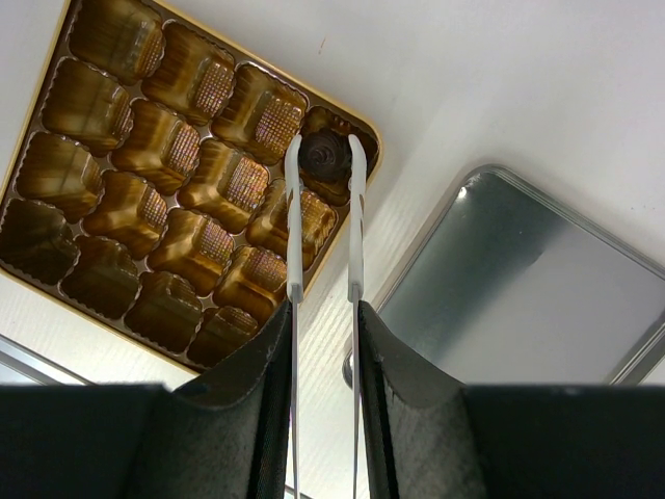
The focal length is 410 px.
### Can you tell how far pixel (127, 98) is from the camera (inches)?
9.2 in

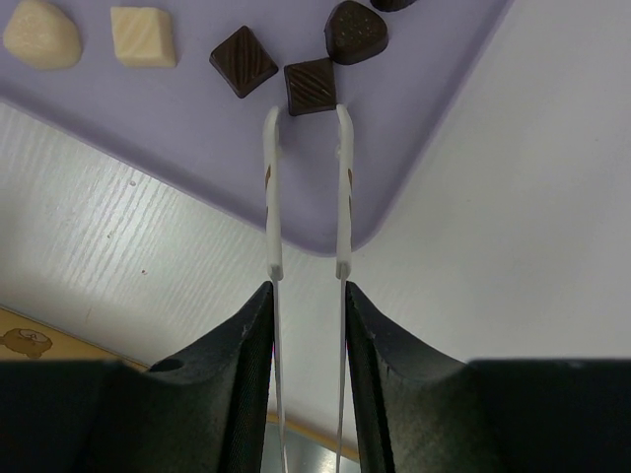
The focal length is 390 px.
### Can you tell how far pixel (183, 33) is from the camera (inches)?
8.0 in

